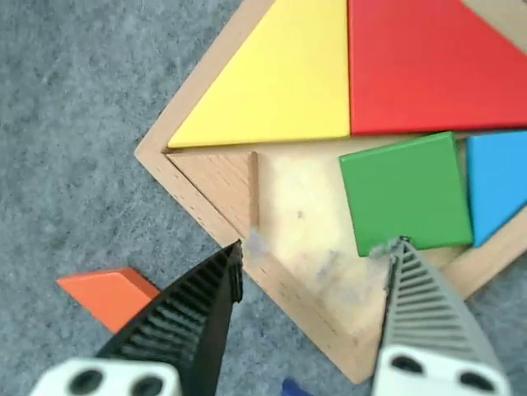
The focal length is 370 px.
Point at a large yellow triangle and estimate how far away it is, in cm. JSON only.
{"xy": [280, 82], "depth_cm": 12.9}
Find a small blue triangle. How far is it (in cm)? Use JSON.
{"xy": [498, 186], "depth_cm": 11.2}
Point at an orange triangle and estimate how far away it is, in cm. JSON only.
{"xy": [108, 292], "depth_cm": 15.9}
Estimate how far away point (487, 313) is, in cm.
12.6
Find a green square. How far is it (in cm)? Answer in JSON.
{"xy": [408, 194], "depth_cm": 12.0}
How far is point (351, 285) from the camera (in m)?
0.136
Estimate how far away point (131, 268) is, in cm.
16.3
